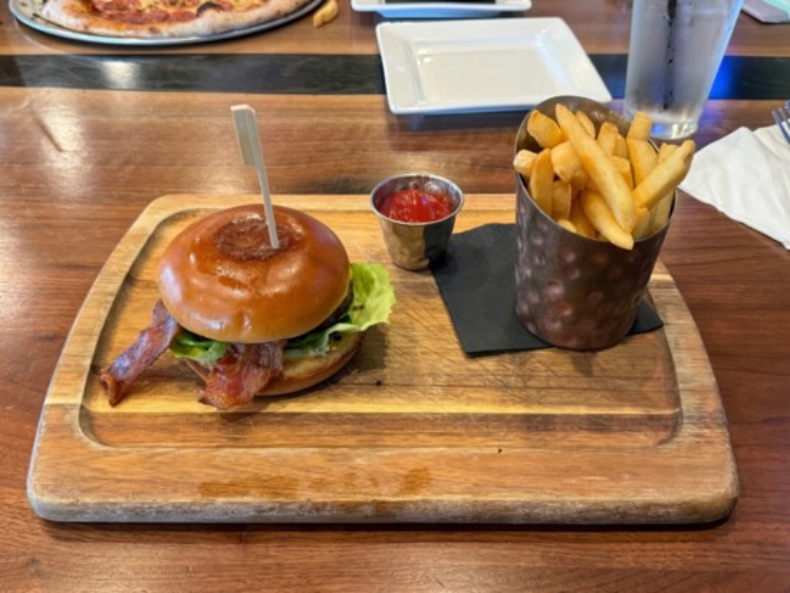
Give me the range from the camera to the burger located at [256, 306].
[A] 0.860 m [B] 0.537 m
[B] 0.537 m
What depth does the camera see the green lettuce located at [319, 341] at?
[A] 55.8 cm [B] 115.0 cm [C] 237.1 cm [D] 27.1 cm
[A] 55.8 cm
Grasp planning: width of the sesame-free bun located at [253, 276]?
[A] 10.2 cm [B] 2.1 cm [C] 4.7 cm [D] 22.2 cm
[A] 10.2 cm
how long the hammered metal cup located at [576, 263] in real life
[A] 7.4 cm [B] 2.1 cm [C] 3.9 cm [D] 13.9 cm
[D] 13.9 cm
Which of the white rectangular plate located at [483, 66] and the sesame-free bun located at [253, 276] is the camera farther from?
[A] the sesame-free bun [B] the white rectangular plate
[B] the white rectangular plate
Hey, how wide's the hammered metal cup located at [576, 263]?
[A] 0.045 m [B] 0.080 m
[B] 0.080 m
